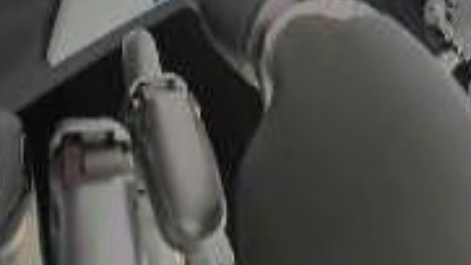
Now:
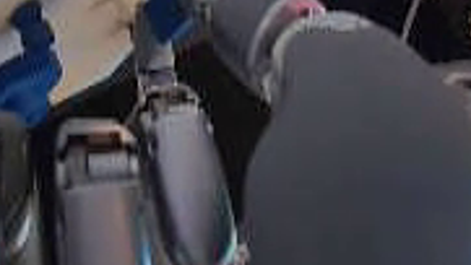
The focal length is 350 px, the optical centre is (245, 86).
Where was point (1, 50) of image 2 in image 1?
out of view
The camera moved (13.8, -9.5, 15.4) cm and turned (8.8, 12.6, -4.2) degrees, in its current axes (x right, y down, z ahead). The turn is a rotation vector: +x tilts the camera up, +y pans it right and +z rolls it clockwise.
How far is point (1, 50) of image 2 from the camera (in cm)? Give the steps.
Match in image 1: out of view, so can't triangulate
Depth by eye ≈ 13.3 cm
